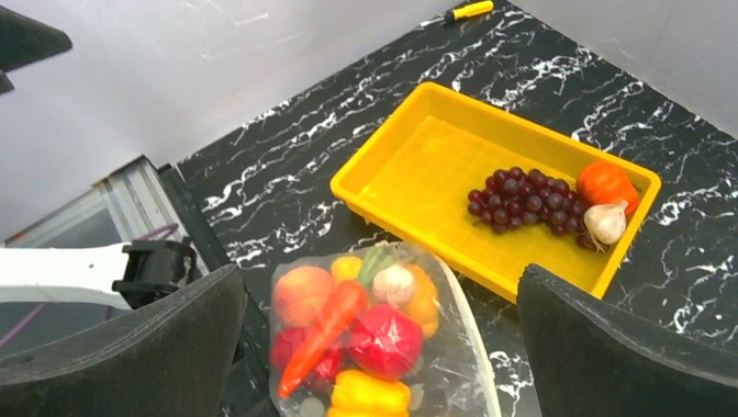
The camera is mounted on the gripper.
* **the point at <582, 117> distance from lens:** 75 centimetres
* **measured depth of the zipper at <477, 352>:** 51 centimetres
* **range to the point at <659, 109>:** 73 centimetres
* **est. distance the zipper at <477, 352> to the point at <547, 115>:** 43 centimetres
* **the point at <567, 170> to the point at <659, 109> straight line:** 22 centimetres
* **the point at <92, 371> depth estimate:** 7 centimetres
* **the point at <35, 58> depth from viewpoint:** 37 centimetres
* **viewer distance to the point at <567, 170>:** 66 centimetres
